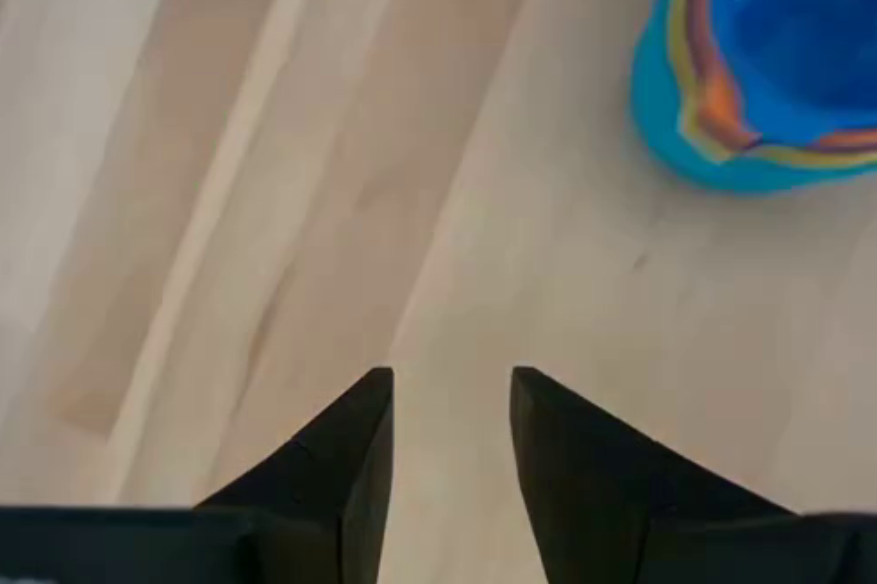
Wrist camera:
In the photo, the blue cup is found to the right of the gripper.
In the end effector frame, the vertical misalignment between the approach axis and the blue cup is 2.7 inches up.
In the pointing direction, the distance still to close between the jaws and the blue cup is 3.1 inches.
